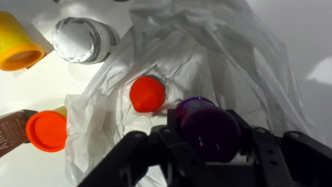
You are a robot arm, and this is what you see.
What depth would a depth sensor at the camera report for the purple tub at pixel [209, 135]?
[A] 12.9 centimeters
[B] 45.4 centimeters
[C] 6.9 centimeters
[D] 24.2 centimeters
[A] 12.9 centimeters
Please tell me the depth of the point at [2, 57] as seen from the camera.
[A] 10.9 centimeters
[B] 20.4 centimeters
[B] 20.4 centimeters
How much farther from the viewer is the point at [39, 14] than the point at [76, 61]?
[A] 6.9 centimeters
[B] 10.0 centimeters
[A] 6.9 centimeters
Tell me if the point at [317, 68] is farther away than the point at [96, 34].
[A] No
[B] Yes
[B] Yes
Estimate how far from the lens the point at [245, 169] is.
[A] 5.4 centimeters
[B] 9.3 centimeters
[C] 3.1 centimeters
[B] 9.3 centimeters
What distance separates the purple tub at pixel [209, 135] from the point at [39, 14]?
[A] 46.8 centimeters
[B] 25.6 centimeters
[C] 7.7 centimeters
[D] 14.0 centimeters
[B] 25.6 centimeters
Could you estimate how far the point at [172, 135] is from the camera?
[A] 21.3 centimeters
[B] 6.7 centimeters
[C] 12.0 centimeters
[C] 12.0 centimeters
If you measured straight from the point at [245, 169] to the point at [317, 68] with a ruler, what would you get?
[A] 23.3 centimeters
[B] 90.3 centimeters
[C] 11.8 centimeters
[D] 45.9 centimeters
[A] 23.3 centimeters
